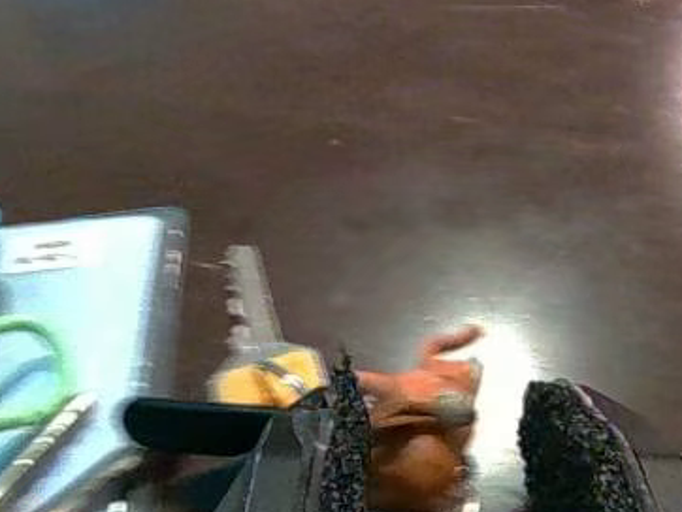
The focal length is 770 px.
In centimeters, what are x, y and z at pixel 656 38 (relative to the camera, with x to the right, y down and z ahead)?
(8.9, -6.1, 21.9)

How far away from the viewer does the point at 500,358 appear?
146mm

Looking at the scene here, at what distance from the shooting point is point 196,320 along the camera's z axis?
16.3 centimetres

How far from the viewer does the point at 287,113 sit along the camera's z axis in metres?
0.21

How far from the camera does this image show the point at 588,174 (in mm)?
182

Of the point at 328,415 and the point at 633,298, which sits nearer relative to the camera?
the point at 328,415

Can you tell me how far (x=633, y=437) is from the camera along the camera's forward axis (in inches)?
3.35

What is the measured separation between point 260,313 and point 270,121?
0.07 metres

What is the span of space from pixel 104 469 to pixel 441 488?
0.06 meters

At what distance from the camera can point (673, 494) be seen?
0.251ft

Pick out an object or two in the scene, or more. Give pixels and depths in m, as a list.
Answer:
- yellow-headed key [251,369]: 0.147 m
- small orange-brown fob [413,443]: 0.118 m

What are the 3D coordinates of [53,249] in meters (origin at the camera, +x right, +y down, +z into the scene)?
(-0.064, -0.001, 0.174)

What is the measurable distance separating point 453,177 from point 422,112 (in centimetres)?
2.8

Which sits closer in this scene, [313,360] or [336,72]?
[313,360]

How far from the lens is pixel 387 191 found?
18.5 cm

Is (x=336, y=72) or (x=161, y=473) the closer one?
(x=161, y=473)

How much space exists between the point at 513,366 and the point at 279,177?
3.12 inches

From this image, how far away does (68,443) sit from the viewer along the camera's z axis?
0.14 m
